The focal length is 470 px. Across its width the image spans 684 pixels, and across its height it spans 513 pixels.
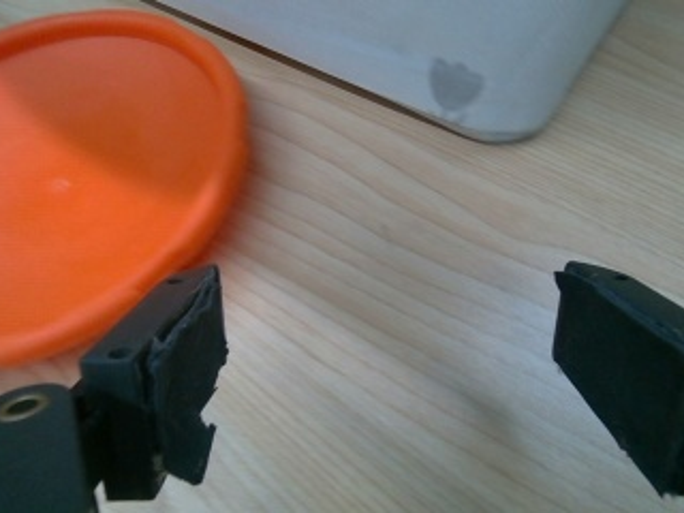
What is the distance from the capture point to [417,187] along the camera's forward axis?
6.43 inches

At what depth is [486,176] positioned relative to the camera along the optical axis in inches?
6.40

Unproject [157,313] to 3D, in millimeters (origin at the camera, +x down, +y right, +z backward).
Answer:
(9, -30, -76)

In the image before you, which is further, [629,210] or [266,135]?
[266,135]

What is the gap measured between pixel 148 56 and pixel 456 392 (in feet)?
0.56

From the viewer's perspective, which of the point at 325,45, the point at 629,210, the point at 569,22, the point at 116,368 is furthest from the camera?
the point at 325,45

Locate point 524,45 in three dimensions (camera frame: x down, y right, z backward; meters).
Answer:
(-0.061, 0.053, -0.132)

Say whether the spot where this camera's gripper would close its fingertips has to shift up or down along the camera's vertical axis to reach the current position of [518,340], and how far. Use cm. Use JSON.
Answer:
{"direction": "down", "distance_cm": 1.8}

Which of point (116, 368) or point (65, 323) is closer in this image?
point (116, 368)

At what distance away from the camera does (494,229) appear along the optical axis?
0.499 ft

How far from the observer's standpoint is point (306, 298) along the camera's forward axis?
148 mm

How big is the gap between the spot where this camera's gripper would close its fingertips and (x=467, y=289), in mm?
42

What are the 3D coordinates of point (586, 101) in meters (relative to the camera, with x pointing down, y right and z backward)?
(-0.059, 0.093, -0.174)

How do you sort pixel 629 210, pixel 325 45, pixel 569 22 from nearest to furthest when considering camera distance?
pixel 569 22 → pixel 629 210 → pixel 325 45

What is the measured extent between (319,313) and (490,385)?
0.05 m

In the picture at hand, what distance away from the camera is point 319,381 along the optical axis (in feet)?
0.44

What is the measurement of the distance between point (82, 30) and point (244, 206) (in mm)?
106

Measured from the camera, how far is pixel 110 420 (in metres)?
0.06

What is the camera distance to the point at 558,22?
124 mm

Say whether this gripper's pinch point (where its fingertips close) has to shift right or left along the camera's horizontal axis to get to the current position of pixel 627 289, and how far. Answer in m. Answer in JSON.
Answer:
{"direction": "right", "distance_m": 0.039}

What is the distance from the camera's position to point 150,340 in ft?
0.22

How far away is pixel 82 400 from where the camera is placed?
0.208ft

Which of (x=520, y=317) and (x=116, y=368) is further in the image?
(x=520, y=317)

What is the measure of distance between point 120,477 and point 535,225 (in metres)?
0.13

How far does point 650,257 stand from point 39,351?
0.18m

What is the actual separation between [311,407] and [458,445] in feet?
0.14

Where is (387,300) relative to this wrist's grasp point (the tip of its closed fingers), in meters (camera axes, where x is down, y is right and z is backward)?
(0.007, 0.004, -0.032)
